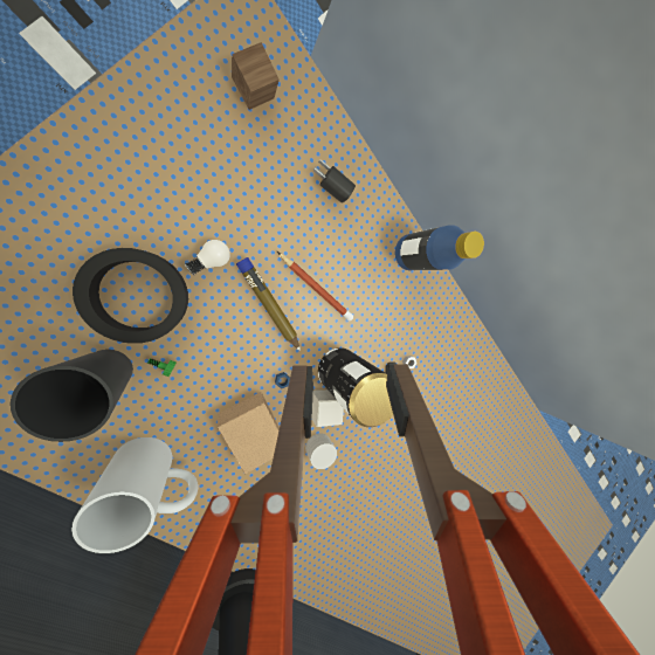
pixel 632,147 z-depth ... 38 centimeters
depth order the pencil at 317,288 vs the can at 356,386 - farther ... The pencil
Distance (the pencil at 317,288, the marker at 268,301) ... 7 centimeters
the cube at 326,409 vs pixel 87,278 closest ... Pixel 87,278
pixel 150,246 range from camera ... 31 centimeters
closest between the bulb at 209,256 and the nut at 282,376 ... The bulb
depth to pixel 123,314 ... 31 centimeters
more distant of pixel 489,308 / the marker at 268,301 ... Pixel 489,308
